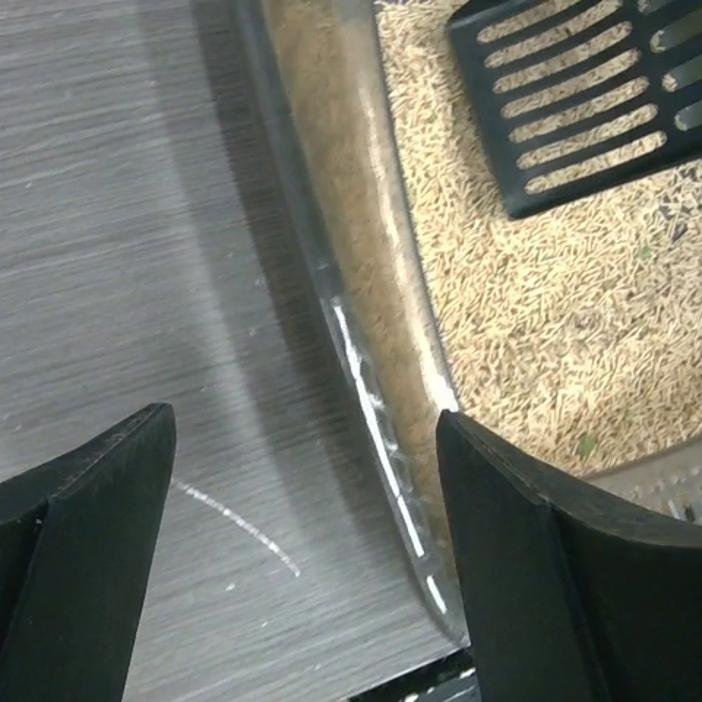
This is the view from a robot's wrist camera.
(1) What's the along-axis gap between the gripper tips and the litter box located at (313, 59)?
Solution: Looks like 10.1 centimeters.
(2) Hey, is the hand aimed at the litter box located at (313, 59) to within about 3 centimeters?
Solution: no
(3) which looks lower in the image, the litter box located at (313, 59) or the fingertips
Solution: The fingertips are lower in the image.
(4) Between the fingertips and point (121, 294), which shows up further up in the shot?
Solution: In the shot, point (121, 294) appears further up.
